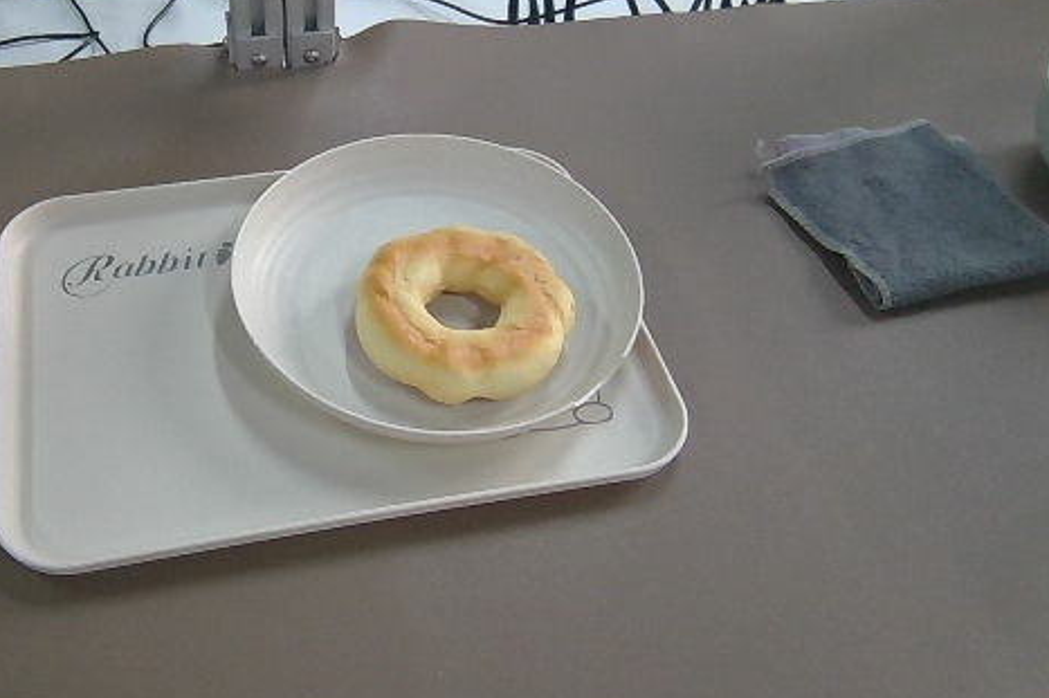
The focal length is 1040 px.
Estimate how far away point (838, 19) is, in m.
0.71
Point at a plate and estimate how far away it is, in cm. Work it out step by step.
Pixel: (306, 274)
Edges: (232, 288), (641, 288)
Apparent size = 641 - 232 = 409 px
Actual size: about 19.7 cm
Depth = focal length * actual size / apparent size = 1040 * 19.7 / 409 = 50.1 cm
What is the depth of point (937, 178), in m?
0.59
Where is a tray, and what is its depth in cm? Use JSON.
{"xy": [124, 443], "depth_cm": 46.4}
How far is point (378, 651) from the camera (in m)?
0.41
